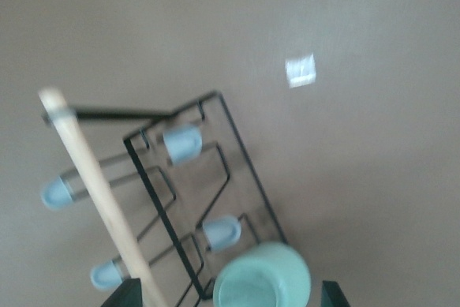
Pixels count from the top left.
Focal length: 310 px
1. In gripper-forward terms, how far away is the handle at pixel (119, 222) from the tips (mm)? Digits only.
28
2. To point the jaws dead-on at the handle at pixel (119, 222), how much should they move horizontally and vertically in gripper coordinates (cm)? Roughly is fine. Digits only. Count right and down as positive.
(-7, -3)
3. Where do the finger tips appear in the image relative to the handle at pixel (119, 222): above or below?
below
